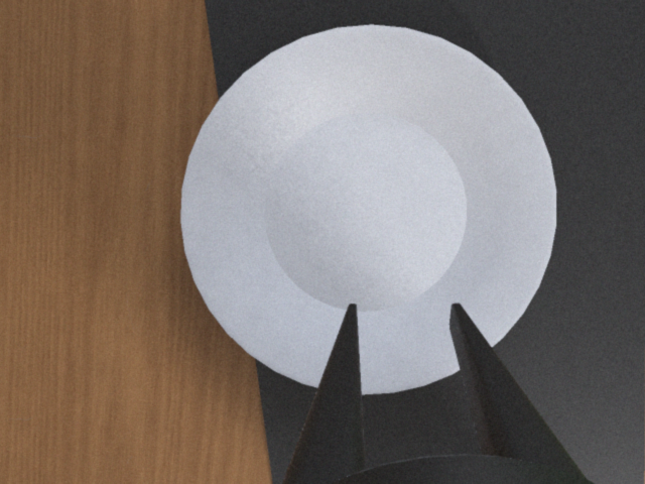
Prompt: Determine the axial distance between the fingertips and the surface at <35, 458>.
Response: The approach-axis offset between the TCP and the surface at <35, 458> is 11.5 cm.

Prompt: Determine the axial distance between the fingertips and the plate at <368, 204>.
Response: The approach-axis offset between the TCP and the plate at <368, 204> is 15.6 cm.

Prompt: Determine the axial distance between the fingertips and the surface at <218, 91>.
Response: The approach-axis offset between the TCP and the surface at <218, 91> is 17.7 cm.

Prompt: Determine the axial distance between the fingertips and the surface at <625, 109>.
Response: The approach-axis offset between the TCP and the surface at <625, 109> is 17.4 cm.

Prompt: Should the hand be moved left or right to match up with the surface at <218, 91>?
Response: Relative to the gripper, the surface at <218, 91> is on the left.

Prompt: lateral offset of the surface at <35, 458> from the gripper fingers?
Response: Centering the tool tip on the surface at <35, 458> calls for a sideways translation of 19.8 cm to the left.

